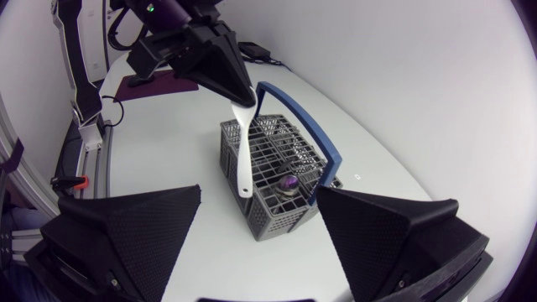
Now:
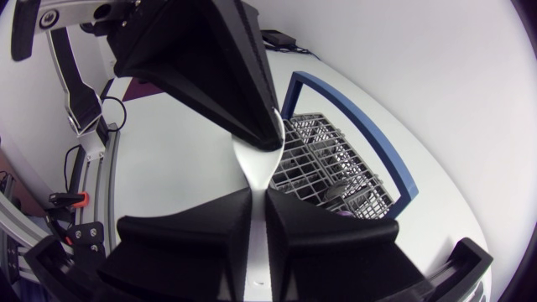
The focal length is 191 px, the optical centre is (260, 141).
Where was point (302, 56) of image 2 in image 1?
[275, 67]
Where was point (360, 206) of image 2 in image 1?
[308, 179]
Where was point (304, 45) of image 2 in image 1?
[277, 57]
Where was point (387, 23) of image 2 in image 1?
[352, 39]
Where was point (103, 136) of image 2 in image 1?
[101, 130]
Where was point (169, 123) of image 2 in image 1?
[157, 122]
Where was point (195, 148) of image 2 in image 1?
[179, 142]
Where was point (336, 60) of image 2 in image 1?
[306, 72]
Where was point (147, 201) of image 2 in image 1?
[140, 184]
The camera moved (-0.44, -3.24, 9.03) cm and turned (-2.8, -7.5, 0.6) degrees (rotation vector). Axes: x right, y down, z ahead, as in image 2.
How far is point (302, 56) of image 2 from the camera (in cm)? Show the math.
Match in image 1: (275, 67)
Lens distortion: too large to triangulate
Estimated depth ~ 89.9 cm
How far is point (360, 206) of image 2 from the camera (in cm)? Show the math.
Match in image 1: (308, 179)
Lens distortion: too large to triangulate
Estimated depth ~ 21.1 cm
